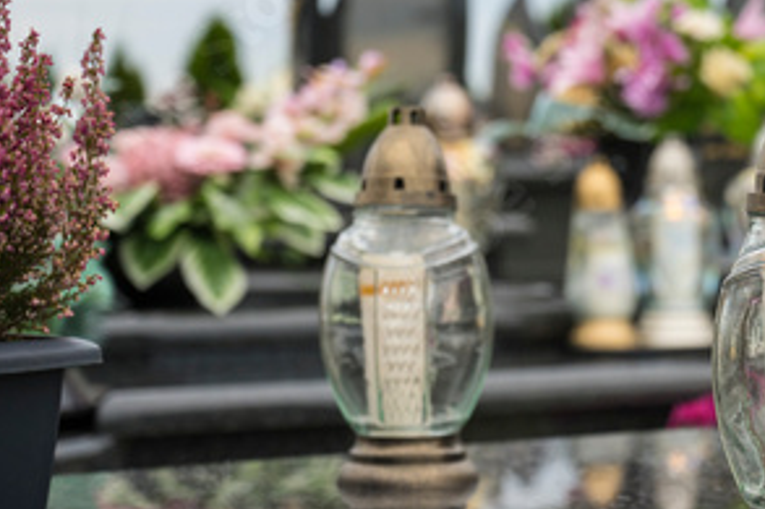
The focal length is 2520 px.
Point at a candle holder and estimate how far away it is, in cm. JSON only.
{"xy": [405, 314], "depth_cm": 170.3}
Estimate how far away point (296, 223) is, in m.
3.286
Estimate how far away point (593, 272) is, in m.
3.411
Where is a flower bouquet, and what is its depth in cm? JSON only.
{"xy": [664, 53], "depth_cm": 352.3}
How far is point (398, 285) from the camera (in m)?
1.703
